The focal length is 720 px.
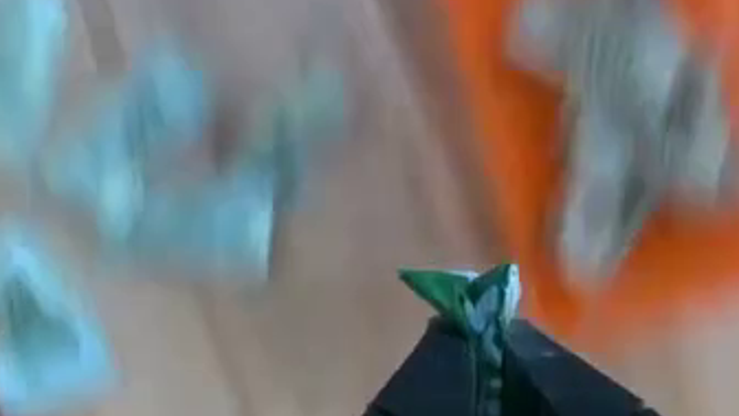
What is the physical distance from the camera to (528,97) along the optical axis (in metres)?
0.24

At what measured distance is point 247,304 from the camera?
23.9 cm

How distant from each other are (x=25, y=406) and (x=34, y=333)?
0.94 inches

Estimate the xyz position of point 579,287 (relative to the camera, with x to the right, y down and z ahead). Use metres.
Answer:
(0.069, 0.026, 0.229)

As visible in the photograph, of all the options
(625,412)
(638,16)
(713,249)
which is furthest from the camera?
(638,16)

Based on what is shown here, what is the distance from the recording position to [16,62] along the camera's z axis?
0.25m

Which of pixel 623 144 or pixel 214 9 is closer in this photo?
pixel 623 144

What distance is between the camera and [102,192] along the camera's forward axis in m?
0.24

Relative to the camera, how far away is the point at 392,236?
0.787 ft

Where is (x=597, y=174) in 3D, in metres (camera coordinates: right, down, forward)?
(0.074, -0.011, 0.226)

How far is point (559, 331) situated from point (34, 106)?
0.626ft

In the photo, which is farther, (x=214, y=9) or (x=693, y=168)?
(x=214, y=9)

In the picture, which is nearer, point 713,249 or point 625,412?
point 625,412

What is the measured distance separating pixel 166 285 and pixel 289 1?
10.5 centimetres

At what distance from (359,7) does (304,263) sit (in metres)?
0.09

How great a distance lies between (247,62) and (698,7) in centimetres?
15.4

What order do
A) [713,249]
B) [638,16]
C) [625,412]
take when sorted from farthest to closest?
[638,16]
[713,249]
[625,412]

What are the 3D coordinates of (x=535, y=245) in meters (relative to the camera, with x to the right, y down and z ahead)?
(0.056, 0.013, 0.235)

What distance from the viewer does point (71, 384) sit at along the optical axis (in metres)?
0.23

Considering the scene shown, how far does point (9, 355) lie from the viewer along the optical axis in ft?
0.77

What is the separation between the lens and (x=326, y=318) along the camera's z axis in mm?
238

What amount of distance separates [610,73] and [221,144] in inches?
5.17

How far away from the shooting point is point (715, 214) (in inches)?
8.84
